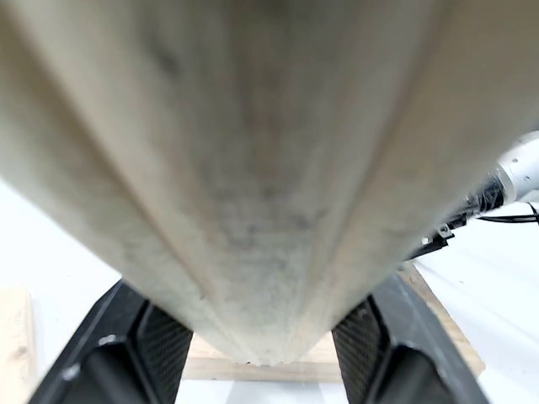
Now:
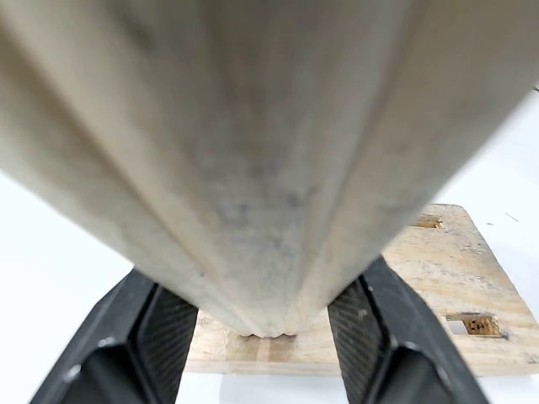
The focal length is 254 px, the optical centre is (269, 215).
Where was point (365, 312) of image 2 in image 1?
on the gripper
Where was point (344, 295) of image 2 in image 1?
on the gripper
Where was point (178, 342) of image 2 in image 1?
on the gripper
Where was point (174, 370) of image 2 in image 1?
on the gripper
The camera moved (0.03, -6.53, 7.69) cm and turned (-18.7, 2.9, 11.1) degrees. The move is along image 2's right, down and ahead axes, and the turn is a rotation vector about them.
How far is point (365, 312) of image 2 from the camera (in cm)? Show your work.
Same point in image 1: it moves with the camera, so can't triangulate
Estimated depth ≈ 6.1 cm
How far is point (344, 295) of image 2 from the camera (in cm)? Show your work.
Same point in image 1: it moves with the camera, so can't triangulate
Estimated depth ≈ 7.0 cm
